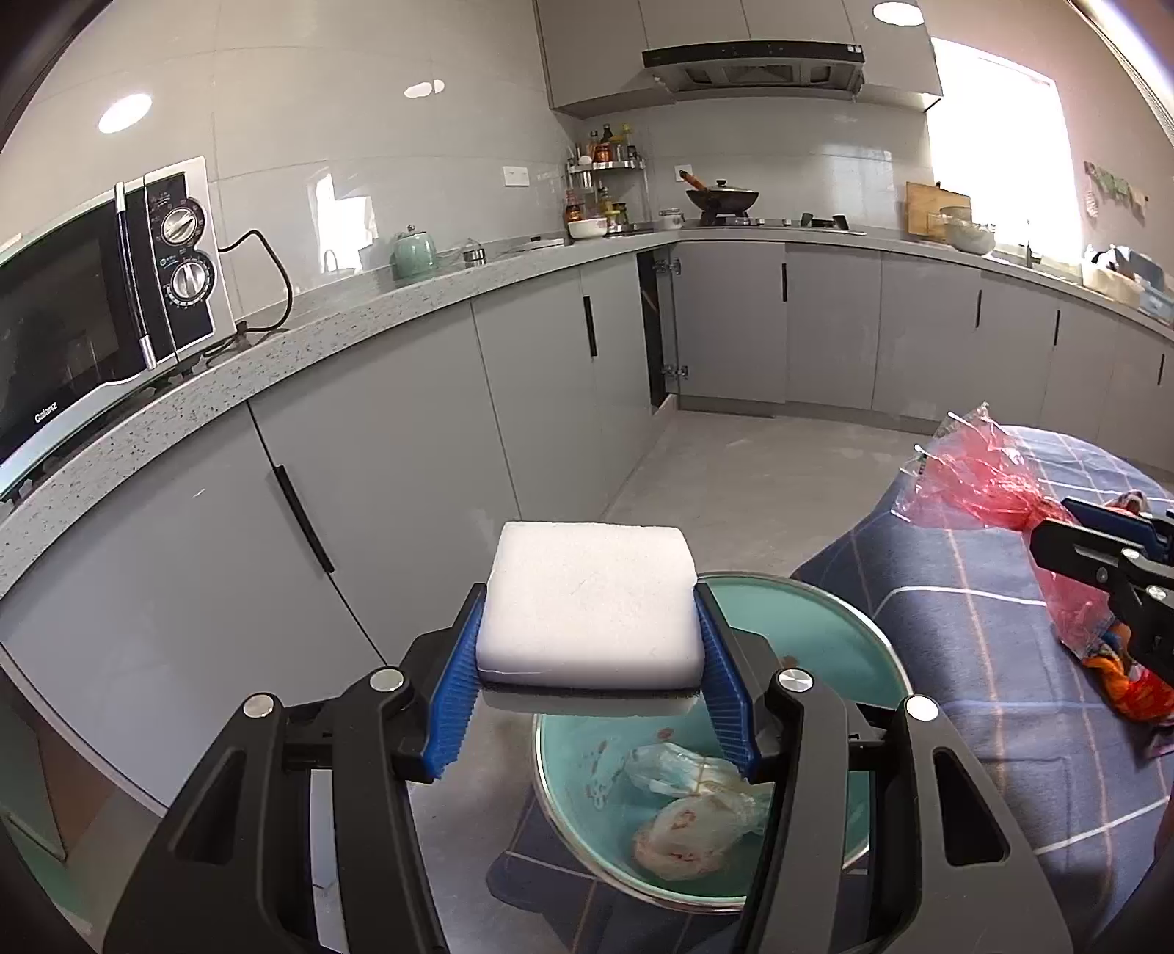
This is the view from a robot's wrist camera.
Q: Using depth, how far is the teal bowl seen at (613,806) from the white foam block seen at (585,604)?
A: Around 33.5cm
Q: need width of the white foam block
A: Around 5.2cm
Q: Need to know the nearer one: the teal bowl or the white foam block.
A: The white foam block
